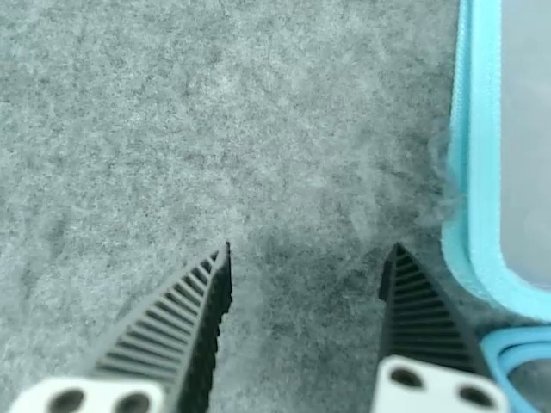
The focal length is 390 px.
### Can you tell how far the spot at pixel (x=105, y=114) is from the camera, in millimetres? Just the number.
157

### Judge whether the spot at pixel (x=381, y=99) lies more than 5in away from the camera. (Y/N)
Y.

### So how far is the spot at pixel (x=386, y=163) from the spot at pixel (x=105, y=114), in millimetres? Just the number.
113

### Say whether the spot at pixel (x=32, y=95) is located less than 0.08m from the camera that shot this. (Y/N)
N.

